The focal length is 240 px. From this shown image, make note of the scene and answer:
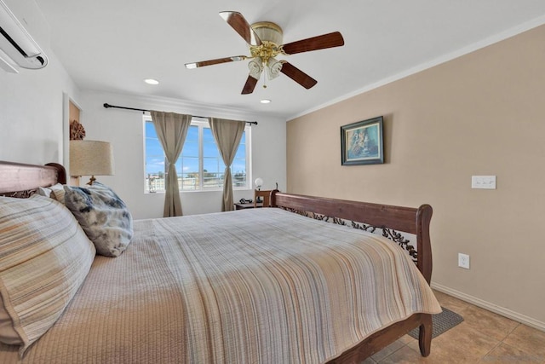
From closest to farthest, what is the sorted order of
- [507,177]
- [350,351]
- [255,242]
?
[350,351] → [255,242] → [507,177]

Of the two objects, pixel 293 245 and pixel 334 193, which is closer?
pixel 293 245

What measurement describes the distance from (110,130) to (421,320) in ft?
13.5

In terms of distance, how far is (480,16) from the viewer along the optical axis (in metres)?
1.82

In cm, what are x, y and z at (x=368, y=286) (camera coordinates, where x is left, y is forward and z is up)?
(-49, 121, -53)

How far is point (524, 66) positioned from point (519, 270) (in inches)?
65.5

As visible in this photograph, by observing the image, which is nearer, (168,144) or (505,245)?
(505,245)

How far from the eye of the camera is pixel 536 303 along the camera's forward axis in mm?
1889

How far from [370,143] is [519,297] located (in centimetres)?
203

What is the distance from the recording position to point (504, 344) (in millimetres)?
1700

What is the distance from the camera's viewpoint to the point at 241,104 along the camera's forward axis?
399 centimetres

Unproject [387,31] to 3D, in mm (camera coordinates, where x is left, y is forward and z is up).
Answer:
(-964, 2012, 1261)

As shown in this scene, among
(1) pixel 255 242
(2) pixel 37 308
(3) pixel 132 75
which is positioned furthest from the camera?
(3) pixel 132 75

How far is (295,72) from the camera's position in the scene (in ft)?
6.89

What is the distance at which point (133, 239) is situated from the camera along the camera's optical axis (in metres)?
1.54

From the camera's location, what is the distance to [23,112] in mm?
1701

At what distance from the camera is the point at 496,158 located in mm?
2086

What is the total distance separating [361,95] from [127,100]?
11.1ft

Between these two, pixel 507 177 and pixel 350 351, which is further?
pixel 507 177

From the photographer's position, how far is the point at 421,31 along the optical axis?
2002 millimetres

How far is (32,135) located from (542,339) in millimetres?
4120

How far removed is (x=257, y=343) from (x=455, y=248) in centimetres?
239

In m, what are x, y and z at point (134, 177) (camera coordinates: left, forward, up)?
(2.08, 3.62, 0.06)
